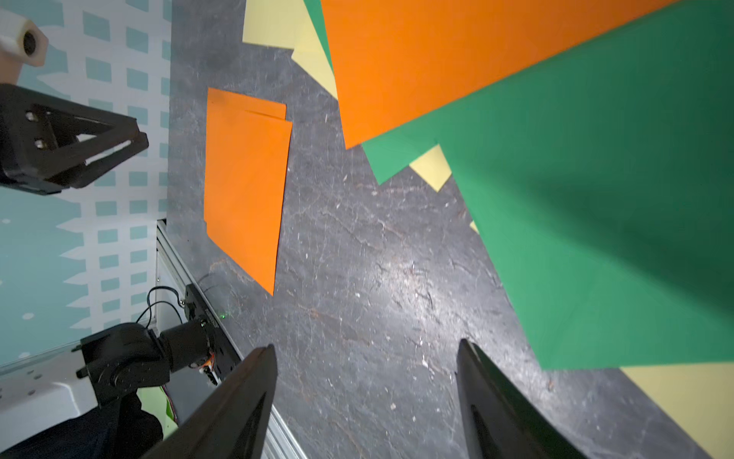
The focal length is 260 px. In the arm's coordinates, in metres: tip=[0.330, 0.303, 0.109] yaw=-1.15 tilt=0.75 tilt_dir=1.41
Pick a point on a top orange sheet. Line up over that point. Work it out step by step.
Top orange sheet: pixel (416, 53)
Where the gripper would land: (452, 293)
Error right in the image ≈ -0.027 m
Error up in the image ≈ 0.149 m
Image right, in the arm's axes = (cos(yaw), sin(yaw)) = (cos(-1.15), sin(-1.15)) = (0.408, -0.913)
Image up, in the arm's axes = (-sin(yaw), cos(yaw)) = (0.913, 0.408)
Move = error right × image right + error up × image up = -0.027 × (0.408, -0.913) + 0.149 × (0.913, 0.408) = (0.125, 0.085) m
Target = tip + move = (0.330, 0.303) + (0.125, 0.085) = (0.455, 0.388) m
Distance to move = √(0.125² + 0.085²) = 0.151 m
Already lined up (within 0.02 m)? 0.151 ≥ 0.02, so no
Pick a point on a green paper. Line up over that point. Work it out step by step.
Green paper: pixel (590, 150)
Where the gripper would land: (452, 293)
Error right in the image ≈ 0.065 m
Error up in the image ≈ 0.081 m
Image right, in the arm's axes = (cos(yaw), sin(yaw)) = (cos(-1.15), sin(-1.15)) = (0.408, -0.913)
Image up, in the arm's axes = (-sin(yaw), cos(yaw)) = (0.913, 0.408)
Move = error right × image right + error up × image up = 0.065 × (0.408, -0.913) + 0.081 × (0.913, 0.408) = (0.100, -0.026) m
Target = tip + move = (0.330, 0.303) + (0.100, -0.026) = (0.430, 0.277) m
Distance to move = √(0.100² + (-0.026)²) = 0.103 m
Already lined up (within 0.02 m)? 0.103 ≥ 0.02, so no
